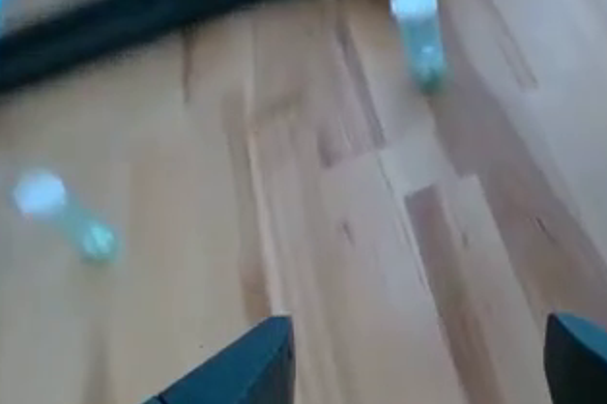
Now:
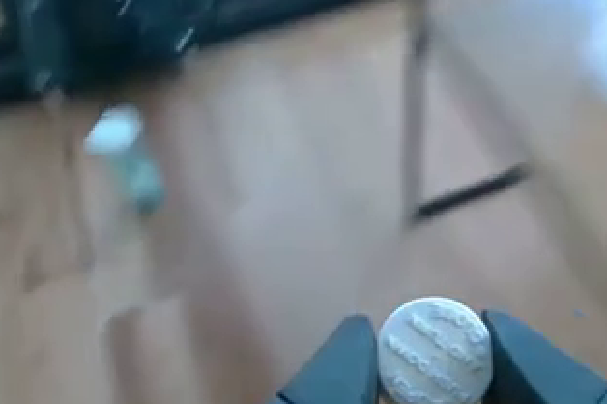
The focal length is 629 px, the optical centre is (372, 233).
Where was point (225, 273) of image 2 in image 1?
[523, 150]
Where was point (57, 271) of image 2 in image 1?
[348, 149]
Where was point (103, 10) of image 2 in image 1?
out of view
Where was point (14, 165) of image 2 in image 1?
[293, 51]
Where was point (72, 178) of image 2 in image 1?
[351, 62]
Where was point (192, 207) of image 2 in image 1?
[478, 85]
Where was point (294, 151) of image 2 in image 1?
[584, 25]
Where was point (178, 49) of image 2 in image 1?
out of view
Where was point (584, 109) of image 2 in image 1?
out of view
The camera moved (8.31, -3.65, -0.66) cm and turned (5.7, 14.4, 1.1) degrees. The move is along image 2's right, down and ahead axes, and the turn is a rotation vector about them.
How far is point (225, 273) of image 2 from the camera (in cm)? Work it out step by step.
Match in image 1: (523, 150)
Lens distortion: small
Corrected for the turn = (523, 150) rotated by (-5.7, -14.4, -1.1) degrees = (360, 213)
Parallax in x = 360 − 225 = 135 px
Pixels from centre = 360 − 372 = -12 px
Depth = (focal length × move right − pixels from centre × move ahead) / parallax = (629 × 8.31 − (-12) × (-0.66)) / 135 = (5226.99 − 7.92) / 135 = 5219.07 / 135 = 38.7 cm
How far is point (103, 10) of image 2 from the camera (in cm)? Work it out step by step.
Match in image 1: out of view, so can't triangulate
Depth ≈ 45.9 cm
